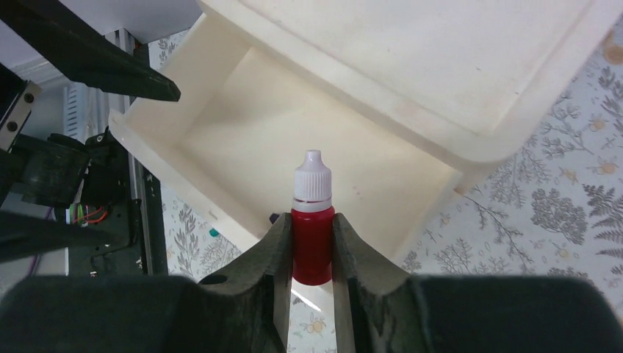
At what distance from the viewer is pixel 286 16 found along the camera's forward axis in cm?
23.2

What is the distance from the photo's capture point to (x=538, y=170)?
0.401m

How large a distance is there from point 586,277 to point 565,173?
125 millimetres

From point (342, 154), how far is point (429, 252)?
0.203 m

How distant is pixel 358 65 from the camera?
211 mm

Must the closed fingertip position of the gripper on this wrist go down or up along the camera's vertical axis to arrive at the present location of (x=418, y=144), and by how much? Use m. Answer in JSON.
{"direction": "up", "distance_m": 0.040}

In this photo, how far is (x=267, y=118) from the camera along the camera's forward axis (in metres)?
0.305

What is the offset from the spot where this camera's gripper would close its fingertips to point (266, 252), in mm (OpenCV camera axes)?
(-14, 3, -55)

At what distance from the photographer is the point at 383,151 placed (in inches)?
10.82

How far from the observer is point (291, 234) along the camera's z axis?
0.402ft

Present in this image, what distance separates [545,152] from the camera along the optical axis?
40.5 cm

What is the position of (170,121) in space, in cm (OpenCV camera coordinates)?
(-13.4, -5.4, 29.4)

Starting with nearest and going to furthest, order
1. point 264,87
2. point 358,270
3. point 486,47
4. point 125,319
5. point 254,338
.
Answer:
point 125,319
point 254,338
point 358,270
point 486,47
point 264,87

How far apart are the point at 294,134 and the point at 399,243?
133 mm

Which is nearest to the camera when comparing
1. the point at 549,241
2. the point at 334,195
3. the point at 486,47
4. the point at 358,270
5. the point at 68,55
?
the point at 358,270

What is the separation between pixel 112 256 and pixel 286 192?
35.3 centimetres

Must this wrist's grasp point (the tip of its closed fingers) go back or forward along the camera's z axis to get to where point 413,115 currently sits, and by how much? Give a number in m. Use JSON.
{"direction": "forward", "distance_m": 0.038}

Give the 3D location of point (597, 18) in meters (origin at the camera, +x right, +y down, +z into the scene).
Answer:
(0.156, -0.089, 0.174)

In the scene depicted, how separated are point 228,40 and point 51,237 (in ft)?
0.726

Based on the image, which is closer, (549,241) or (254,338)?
(254,338)

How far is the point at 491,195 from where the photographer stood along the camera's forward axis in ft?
1.323

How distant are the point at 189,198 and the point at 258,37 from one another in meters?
0.125

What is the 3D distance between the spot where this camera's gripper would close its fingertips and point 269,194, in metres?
0.141

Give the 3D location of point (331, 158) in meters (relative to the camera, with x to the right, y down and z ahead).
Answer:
(0.015, -0.019, 0.283)

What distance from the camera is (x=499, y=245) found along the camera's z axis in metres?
0.387

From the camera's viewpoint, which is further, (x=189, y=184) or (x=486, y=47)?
(x=189, y=184)

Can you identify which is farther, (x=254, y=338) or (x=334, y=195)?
(x=334, y=195)
